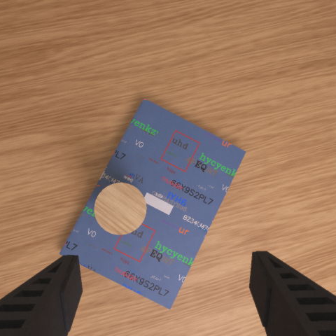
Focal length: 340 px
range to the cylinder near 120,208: 297mm
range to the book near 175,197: 381mm
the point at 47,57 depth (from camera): 401mm
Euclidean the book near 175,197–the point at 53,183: 142mm
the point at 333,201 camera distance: 413mm
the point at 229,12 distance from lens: 427mm
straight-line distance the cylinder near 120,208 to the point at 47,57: 222mm
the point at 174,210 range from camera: 379mm
